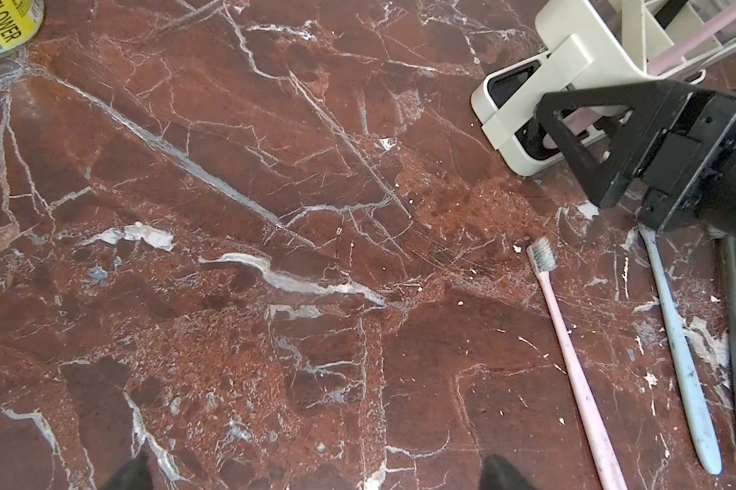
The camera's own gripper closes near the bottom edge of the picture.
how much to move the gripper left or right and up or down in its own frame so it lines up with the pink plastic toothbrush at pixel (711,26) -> right 221 millimetres and up 82 millimetres
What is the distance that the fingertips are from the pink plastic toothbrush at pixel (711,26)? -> 308 millimetres
